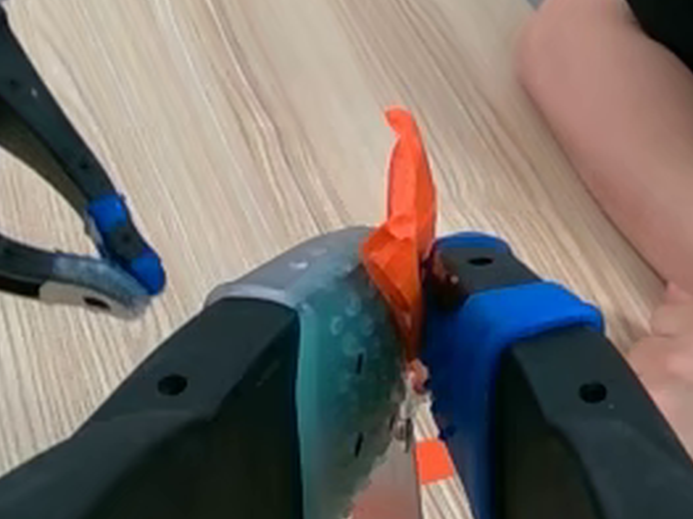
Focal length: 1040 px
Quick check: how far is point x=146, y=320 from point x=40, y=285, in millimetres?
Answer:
~183 mm
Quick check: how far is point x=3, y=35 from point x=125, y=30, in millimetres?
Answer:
~312 mm
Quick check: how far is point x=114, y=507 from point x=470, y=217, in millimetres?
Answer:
~489 mm
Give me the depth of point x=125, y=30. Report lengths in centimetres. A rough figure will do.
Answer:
Estimated at 59 cm.
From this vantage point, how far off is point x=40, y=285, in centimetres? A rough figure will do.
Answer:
It's roughly 29 cm from the lens.
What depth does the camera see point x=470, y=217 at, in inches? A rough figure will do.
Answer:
Its depth is about 22 in.
